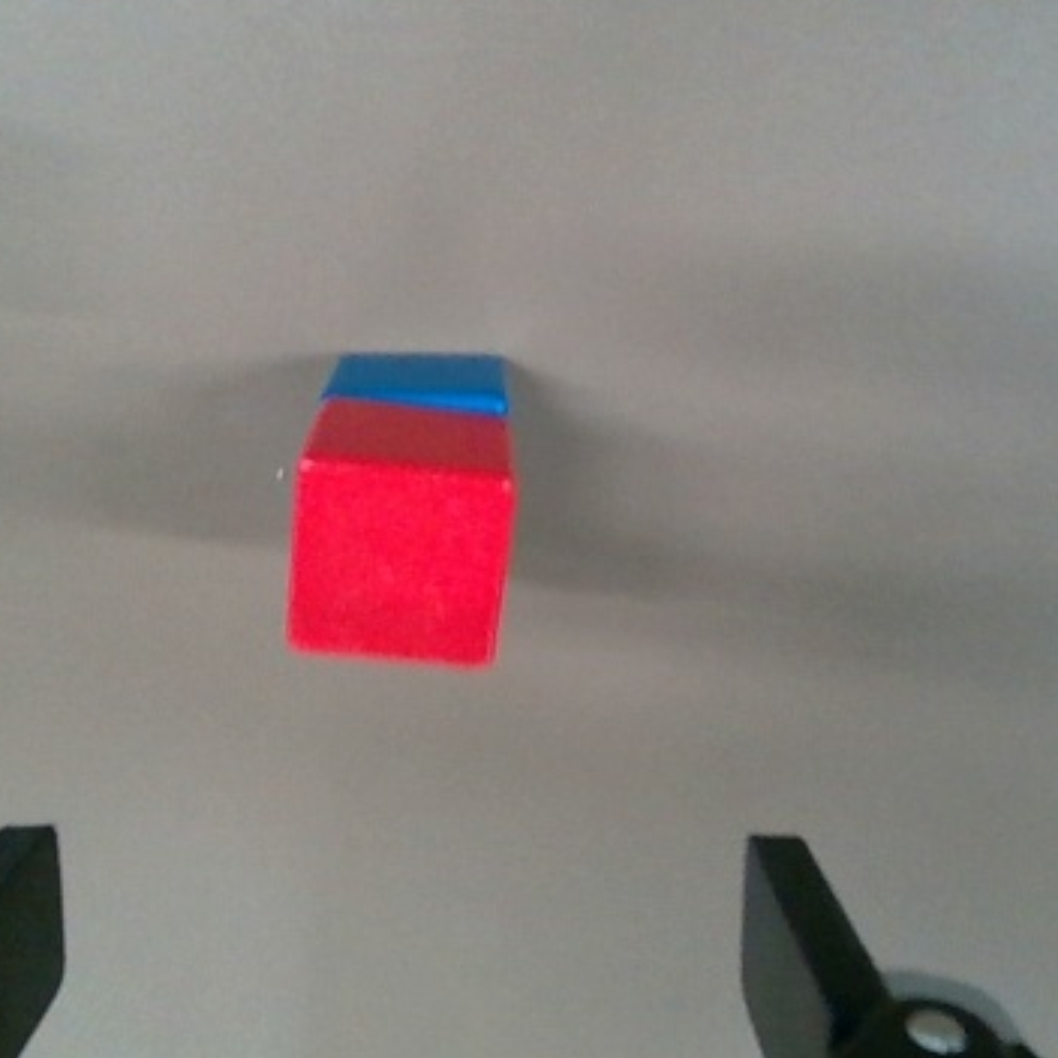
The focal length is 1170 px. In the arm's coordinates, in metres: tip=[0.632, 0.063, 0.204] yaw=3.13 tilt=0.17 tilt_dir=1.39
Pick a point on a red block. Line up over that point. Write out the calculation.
Red block: at (401, 536)
Going straight down, the gripper lands at: (453, 559)
Gap right in the image ~ -0.012 m
Gap up in the image ~ 0.006 m
Image right, in the arm's axes = (cos(yaw), sin(yaw)) = (cos(3.13), sin(3.13)) = (-1.000, 0.012)
Image up, in the arm's axes = (-sin(yaw), cos(yaw)) = (-0.012, -1.000)
Move = gap right * image right + gap up * image up = -0.012 * (-1.000, 0.012) + 0.006 * (-0.012, -1.000) = (0.012, -0.006) m
New position = tip + move = (0.632, 0.063) + (0.012, -0.006) = (0.644, 0.057) m
Distance to move = sqrt(0.012**2 + (-0.006)**2) = 0.013 m
Lined up before moving (within 0.02 m)? 0.013 < 0.02, so yes
